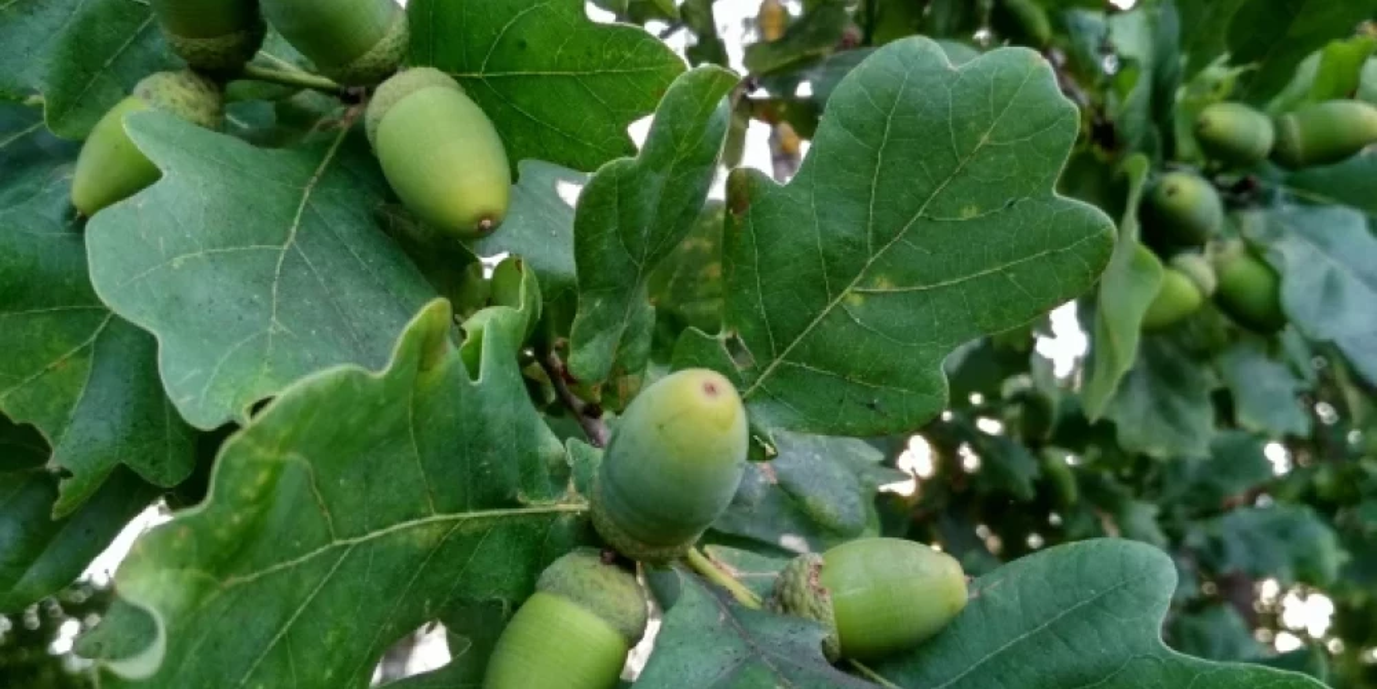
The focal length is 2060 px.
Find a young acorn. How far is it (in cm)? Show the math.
Pixel: (873, 595)
Edge pixels: (771, 598), (967, 593)
Apparent size = sqrt((967 - 771)^2 + (598 - 593)^2) = 196 px
Actual size: about 2.6 cm
Depth = focal length * actual size / apparent size = 2060 * 2.6 / 196 = 27.3 cm
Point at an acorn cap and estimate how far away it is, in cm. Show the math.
Pixel: (599, 590)
Edge pixels: (552, 562), (647, 620)
Apparent size = sqrt((647 - 552)^2 + (620 - 562)^2) = 111 px
Actual size: about 1.4 cm
Depth = focal length * actual size / apparent size = 2060 * 1.4 / 111 = 26.0 cm
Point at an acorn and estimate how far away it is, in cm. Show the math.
Pixel: (671, 466)
Edge pixels: (624, 554), (719, 374)
Apparent size = sqrt((719 - 624)^2 + (554 - 374)^2) = 204 px
Actual size: about 2.5 cm
Depth = focal length * actual size / apparent size = 2060 * 2.5 / 204 = 25.2 cm
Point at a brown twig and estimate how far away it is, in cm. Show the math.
Pixel: (576, 401)
Edge pixels: (545, 356), (606, 445)
Apparent size = sqrt((606 - 545)^2 + (445 - 356)^2) = 108 px
Actual size: about 1.8 cm
Depth = focal length * actual size / apparent size = 2060 * 1.8 / 108 = 34.3 cm
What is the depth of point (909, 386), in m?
0.302
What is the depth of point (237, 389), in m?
0.263
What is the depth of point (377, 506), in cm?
24.9
